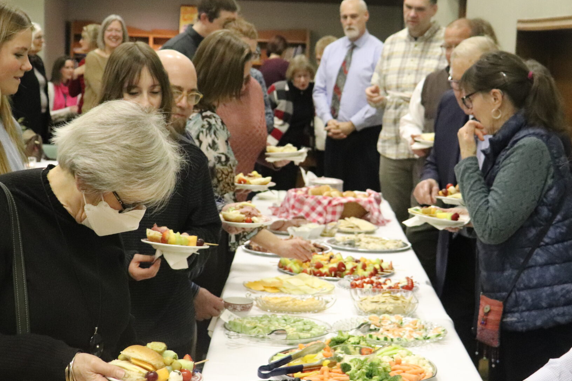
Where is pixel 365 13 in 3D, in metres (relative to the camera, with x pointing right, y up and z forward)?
(0.60, 1.34, 6.31)

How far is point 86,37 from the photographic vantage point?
8.12 meters

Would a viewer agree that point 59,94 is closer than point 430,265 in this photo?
No

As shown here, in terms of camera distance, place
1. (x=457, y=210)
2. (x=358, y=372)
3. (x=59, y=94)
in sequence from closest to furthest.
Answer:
1. (x=358, y=372)
2. (x=457, y=210)
3. (x=59, y=94)

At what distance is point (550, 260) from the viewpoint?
2.54 meters

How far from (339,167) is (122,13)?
5.51 meters

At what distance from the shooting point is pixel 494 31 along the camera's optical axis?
16.5 ft

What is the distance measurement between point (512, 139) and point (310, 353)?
96 cm

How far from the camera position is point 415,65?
18.2 ft

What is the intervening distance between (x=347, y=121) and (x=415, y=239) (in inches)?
68.7

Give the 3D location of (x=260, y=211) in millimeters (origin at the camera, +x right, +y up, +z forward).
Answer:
(-125, -102, 4071)

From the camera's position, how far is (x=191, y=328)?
253 centimetres

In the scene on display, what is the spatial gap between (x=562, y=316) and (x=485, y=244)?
1.09ft

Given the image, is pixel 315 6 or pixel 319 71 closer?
pixel 319 71

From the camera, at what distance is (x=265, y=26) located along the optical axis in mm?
10709

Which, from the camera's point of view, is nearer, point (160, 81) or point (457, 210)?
point (160, 81)

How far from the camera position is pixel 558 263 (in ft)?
8.37

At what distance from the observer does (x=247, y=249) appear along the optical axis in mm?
3522

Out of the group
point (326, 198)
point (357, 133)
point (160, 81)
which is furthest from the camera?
point (357, 133)

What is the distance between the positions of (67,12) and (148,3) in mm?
1006

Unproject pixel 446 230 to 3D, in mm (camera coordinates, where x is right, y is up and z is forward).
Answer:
(712, -178, 3680)

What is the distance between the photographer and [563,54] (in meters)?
4.50

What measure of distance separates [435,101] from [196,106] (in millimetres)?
1894
